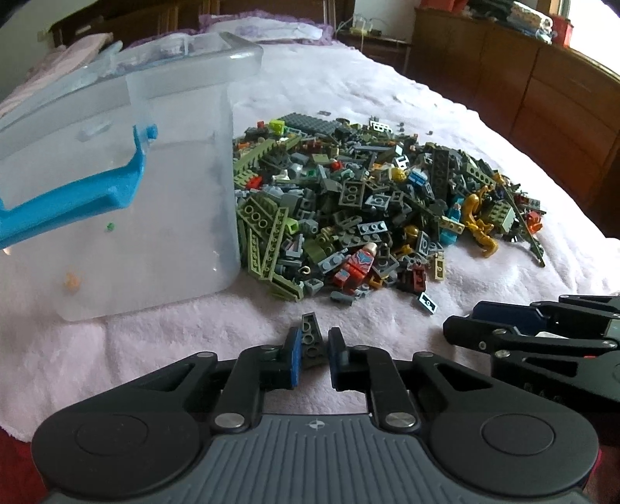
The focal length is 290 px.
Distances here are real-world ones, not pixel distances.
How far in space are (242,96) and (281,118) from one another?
0.211 meters

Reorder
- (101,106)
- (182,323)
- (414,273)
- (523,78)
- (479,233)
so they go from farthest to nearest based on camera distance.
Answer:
(523,78), (479,233), (414,273), (182,323), (101,106)

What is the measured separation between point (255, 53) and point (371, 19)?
2.027 m

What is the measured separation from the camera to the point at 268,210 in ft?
0.728

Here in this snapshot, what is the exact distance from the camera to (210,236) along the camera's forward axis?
0.502ft

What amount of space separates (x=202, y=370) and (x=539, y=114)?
4.841 ft

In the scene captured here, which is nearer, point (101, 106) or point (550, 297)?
point (101, 106)

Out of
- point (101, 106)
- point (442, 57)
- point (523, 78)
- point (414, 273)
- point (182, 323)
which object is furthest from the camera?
point (442, 57)

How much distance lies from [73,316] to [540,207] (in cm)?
50.6

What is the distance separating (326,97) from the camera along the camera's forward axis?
49.0 cm

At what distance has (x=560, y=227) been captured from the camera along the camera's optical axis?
10.91 inches

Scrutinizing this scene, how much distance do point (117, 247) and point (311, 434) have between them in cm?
13.6

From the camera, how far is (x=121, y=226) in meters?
0.119

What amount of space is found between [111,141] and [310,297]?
0.489 feet

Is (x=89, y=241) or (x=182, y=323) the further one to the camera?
(x=182, y=323)

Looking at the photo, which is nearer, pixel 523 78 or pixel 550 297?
pixel 550 297

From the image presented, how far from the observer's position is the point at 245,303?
18.7 centimetres

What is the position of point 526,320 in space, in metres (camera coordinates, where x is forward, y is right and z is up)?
(0.148, 0.134, -0.035)

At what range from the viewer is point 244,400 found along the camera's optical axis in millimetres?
68

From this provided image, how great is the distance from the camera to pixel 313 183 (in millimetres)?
238

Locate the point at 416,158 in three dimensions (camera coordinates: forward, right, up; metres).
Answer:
(0.276, 0.103, 0.112)

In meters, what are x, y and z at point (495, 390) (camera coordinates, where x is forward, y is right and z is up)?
(0.064, 0.049, -0.035)

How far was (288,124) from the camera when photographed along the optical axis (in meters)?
0.344
